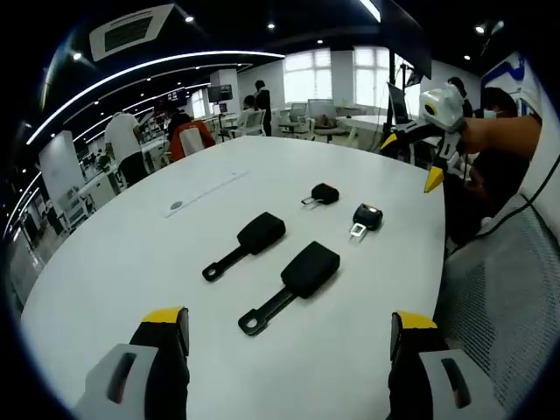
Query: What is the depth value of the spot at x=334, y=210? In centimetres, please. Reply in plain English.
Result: The distance between the lens and the spot at x=334, y=210 is 35.9cm.
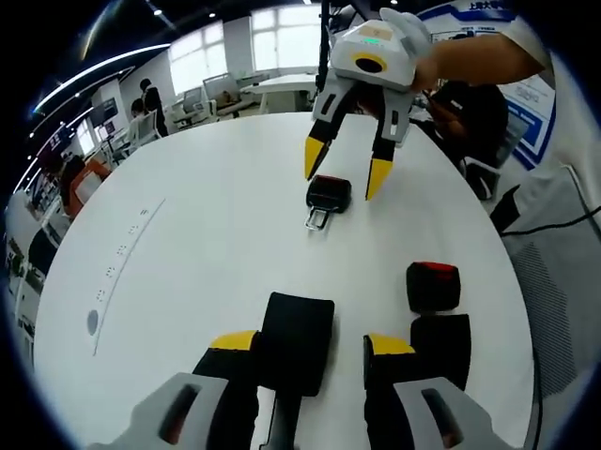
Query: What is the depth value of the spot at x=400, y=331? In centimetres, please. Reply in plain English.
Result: The distance between the lens and the spot at x=400, y=331 is 14.7cm.
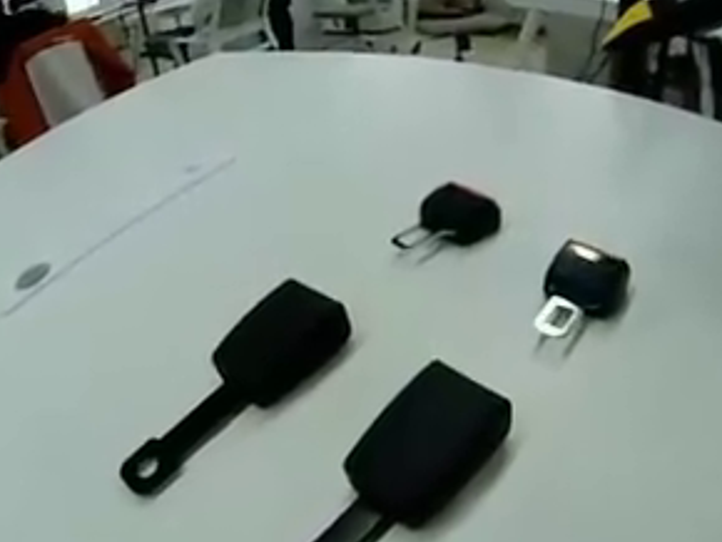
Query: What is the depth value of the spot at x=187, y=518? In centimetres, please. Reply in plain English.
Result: The distance between the lens and the spot at x=187, y=518 is 23.1cm.
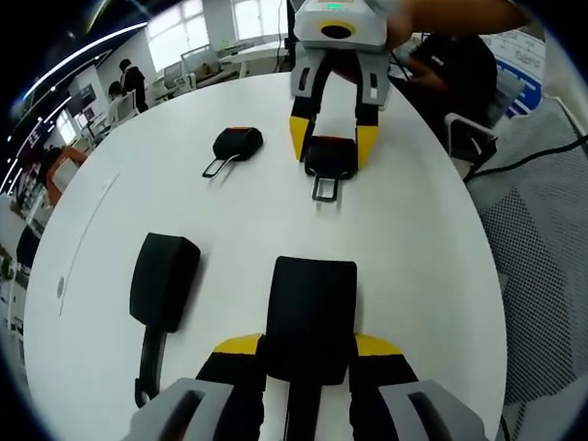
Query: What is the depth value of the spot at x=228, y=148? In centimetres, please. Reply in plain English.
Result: The distance between the lens and the spot at x=228, y=148 is 22.4cm.
